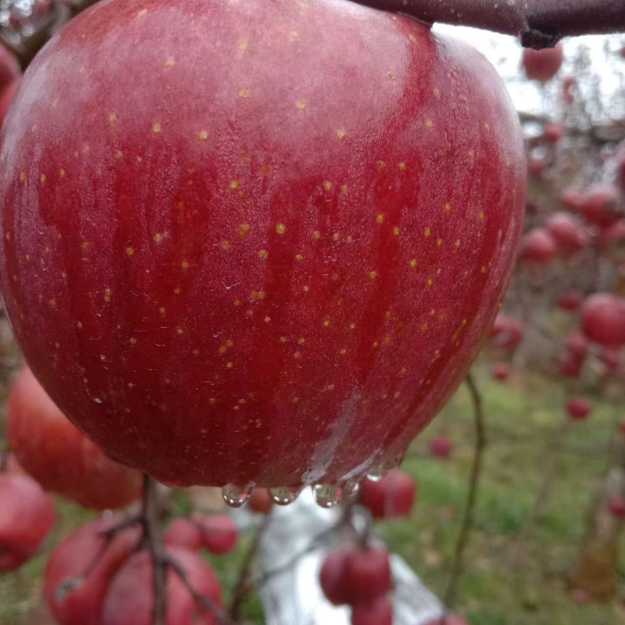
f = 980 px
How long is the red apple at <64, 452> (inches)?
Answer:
3 in
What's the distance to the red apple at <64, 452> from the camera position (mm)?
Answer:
499 mm
